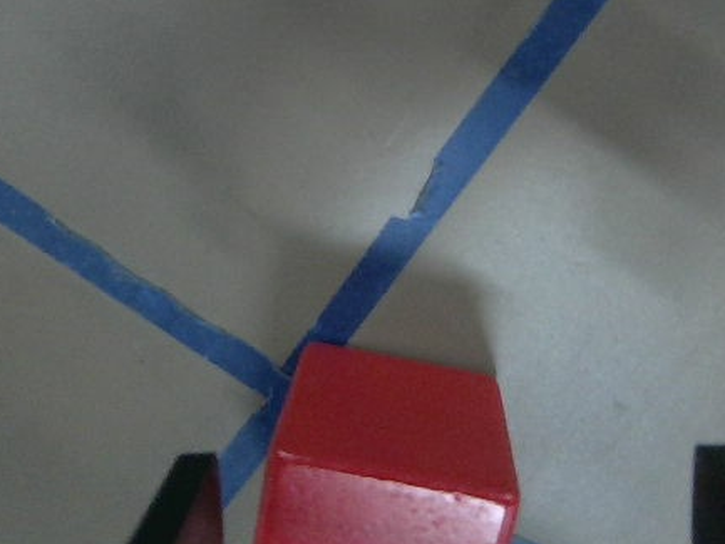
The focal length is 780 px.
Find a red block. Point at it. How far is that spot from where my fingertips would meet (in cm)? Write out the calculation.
Where the fingertips would meet: at (450, 466), depth ≈ 16.0 cm
Red block: at (392, 491), depth ≈ 14.9 cm
Forward = object depth - fingertip depth = 14.9 - 16.0 = -1.1 cm
Right of the fingertips ≈ -1.2 cm
Down from the fingertips ≈ 0.1 cm
Straight-line distance = √(forward² + right² + down²) = √((-1.1)² + (-1.2)² + 0.1²) = 1.6 cm
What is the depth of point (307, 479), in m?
0.149
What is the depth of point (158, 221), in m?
0.190
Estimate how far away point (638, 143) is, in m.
0.179
